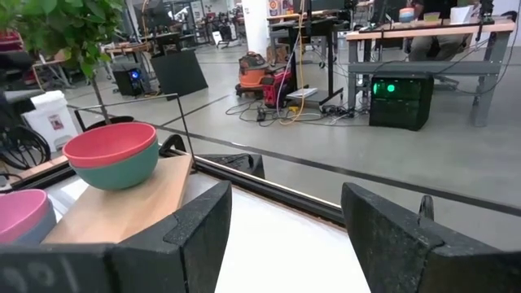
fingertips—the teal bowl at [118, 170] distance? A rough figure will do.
about 417 mm
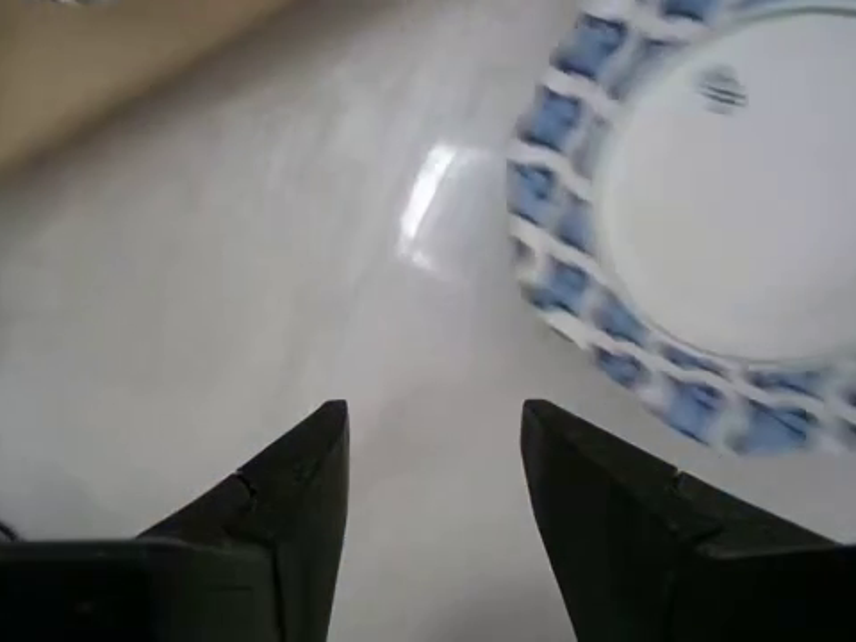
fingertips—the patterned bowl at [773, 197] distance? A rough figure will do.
about 185 mm
